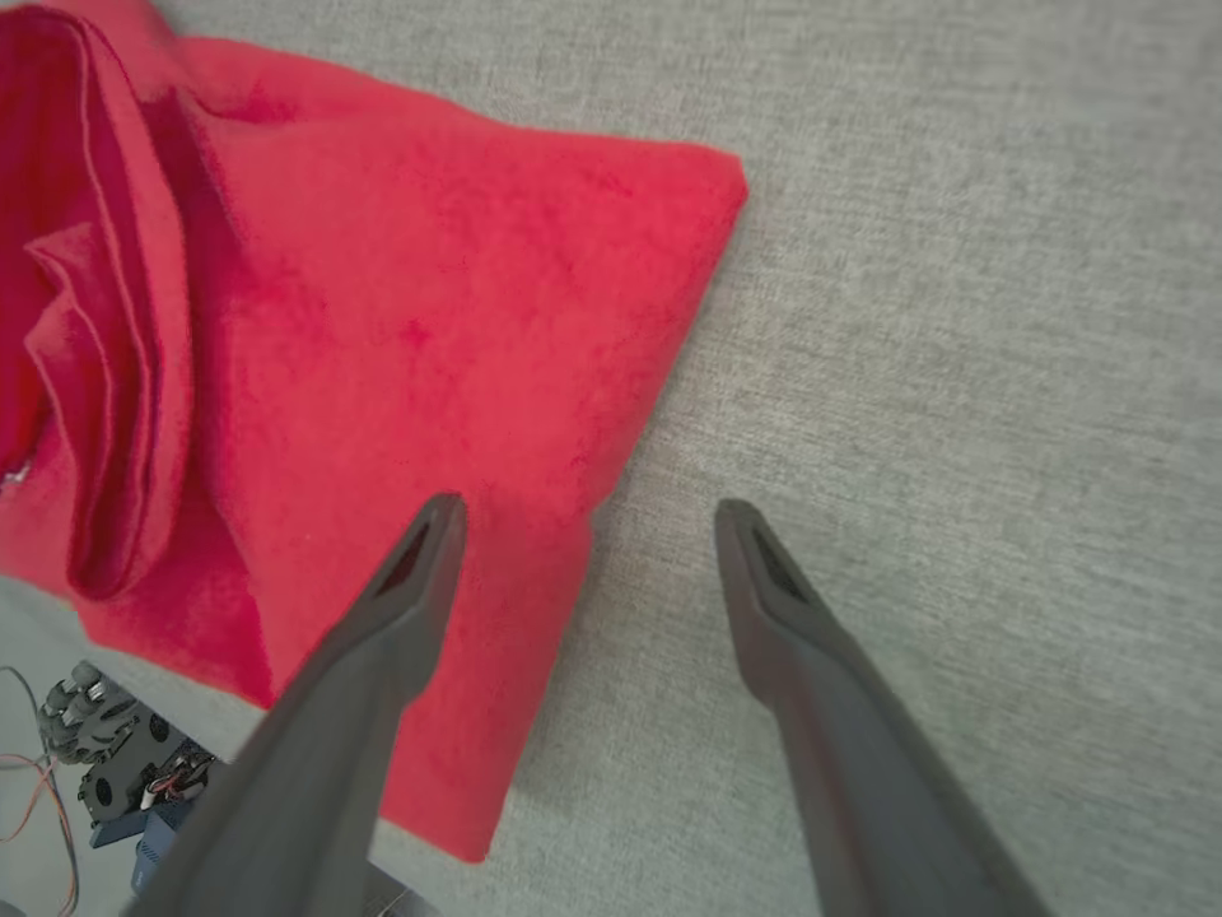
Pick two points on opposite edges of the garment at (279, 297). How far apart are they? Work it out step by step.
Actual size ≈ 16.4 cm
Edge pixels: (138, 655), (367, 77)
Size in the image = √((367 - 138)² + (655 - 77)²) = 622 px
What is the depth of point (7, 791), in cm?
82.2
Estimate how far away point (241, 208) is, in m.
0.151
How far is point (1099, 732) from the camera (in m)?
0.106
